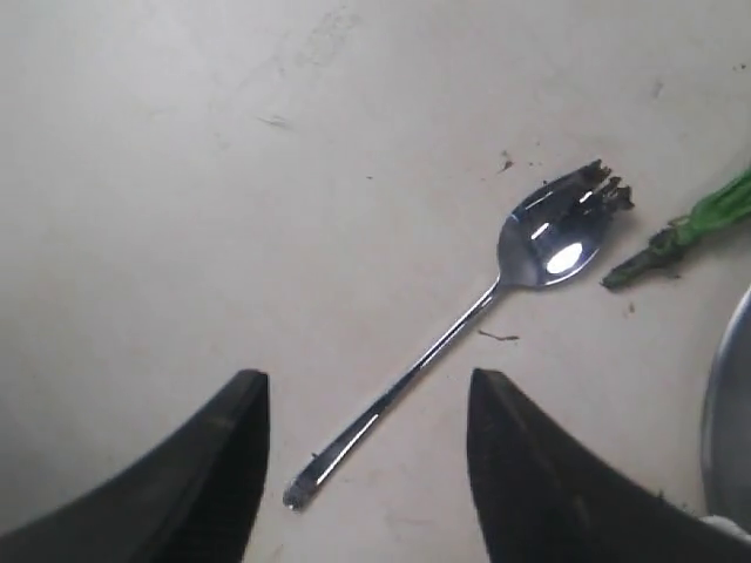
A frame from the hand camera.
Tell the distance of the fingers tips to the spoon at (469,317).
approximately 15.4cm
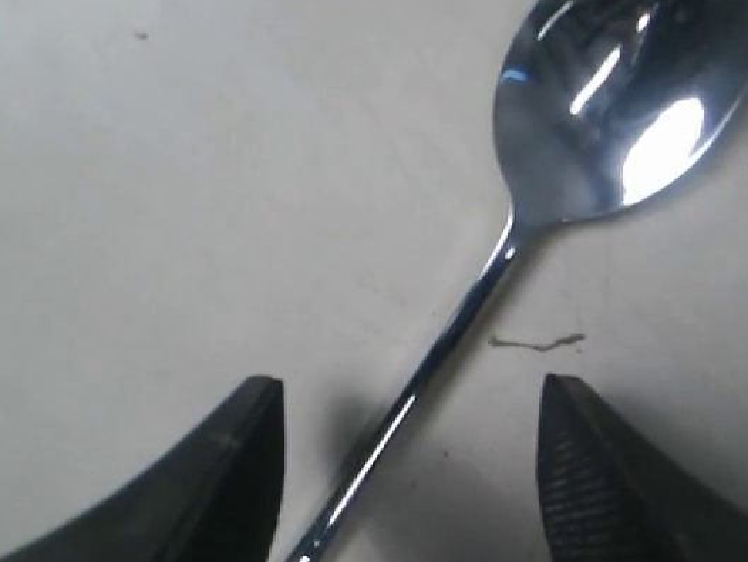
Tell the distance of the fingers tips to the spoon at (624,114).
approximately 6.6cm
